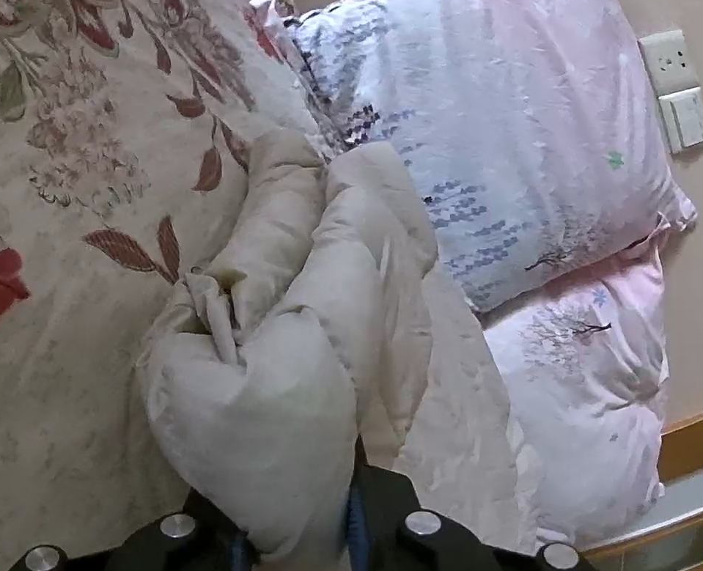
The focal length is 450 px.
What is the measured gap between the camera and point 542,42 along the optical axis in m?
0.40

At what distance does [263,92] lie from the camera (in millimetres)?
305

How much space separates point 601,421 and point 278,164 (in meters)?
0.57

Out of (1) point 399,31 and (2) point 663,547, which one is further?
(2) point 663,547

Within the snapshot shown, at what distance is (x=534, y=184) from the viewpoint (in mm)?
447

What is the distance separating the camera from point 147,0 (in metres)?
0.20

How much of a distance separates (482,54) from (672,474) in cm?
88.9

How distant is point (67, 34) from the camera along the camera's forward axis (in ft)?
0.43

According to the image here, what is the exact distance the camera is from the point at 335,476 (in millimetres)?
85

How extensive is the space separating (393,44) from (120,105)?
32.5cm

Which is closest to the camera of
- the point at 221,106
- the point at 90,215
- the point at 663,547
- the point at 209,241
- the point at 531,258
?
the point at 90,215

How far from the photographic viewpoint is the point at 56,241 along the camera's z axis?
4.26 inches

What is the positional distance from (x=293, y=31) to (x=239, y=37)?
11.9 centimetres

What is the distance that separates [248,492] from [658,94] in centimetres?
67.6

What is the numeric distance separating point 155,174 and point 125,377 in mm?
86

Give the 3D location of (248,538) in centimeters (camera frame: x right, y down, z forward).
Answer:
(-2.0, 5.0, 7.8)

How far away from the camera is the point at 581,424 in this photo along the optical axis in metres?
0.54

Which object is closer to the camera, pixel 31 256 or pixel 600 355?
pixel 31 256

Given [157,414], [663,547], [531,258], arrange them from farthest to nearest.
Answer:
[663,547] > [531,258] > [157,414]

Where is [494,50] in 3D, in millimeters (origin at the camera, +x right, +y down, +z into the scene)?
(151, -243, 405)

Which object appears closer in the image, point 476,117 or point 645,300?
point 476,117

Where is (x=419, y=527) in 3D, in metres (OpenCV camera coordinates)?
(0.013, 0.044, 0.074)

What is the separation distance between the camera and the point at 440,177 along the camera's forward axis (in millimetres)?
444
